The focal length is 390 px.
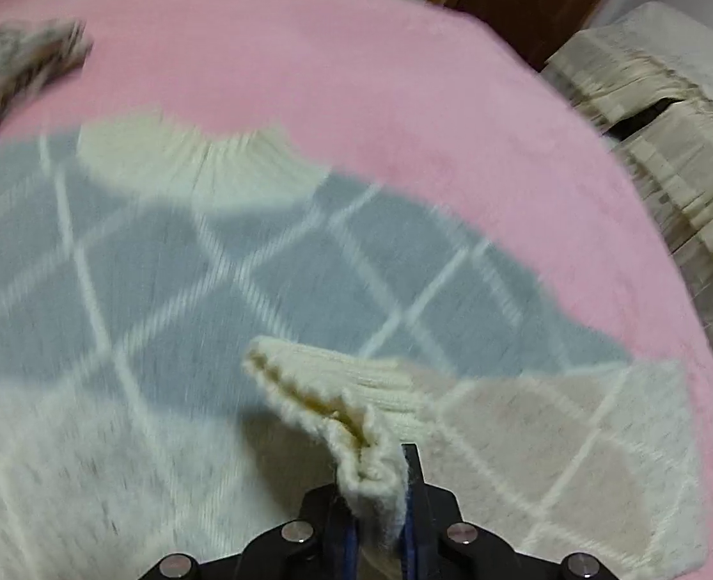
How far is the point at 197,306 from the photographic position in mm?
160

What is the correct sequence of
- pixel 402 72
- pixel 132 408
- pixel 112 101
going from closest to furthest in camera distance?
1. pixel 132 408
2. pixel 112 101
3. pixel 402 72

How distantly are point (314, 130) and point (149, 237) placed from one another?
15.8cm

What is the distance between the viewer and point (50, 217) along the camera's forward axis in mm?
160

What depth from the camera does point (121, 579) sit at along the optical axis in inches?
3.37

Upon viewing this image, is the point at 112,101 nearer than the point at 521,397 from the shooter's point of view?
No

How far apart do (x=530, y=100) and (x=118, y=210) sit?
0.635m

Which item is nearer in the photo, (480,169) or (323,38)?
(480,169)

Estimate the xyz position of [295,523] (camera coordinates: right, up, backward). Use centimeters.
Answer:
(-1.4, -4.9, -7.3)

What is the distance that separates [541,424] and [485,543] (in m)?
0.129

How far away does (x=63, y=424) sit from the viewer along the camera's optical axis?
4.36 inches

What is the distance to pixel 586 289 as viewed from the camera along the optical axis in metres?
0.272

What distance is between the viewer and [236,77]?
12.32 inches

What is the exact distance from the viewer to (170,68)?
0.304 m

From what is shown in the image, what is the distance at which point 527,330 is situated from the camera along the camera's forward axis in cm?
21.1

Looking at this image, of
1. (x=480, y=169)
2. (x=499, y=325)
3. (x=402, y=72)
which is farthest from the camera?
(x=402, y=72)

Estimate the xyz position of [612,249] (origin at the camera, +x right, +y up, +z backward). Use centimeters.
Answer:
(25.4, 5.1, -33.5)

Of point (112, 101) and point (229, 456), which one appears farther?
point (112, 101)

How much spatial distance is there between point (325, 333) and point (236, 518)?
0.287ft

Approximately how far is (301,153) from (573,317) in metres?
0.208

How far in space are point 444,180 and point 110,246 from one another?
0.233 metres

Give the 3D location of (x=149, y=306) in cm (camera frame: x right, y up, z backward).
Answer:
(-8.9, -0.4, -15.3)

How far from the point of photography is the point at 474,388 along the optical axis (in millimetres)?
178
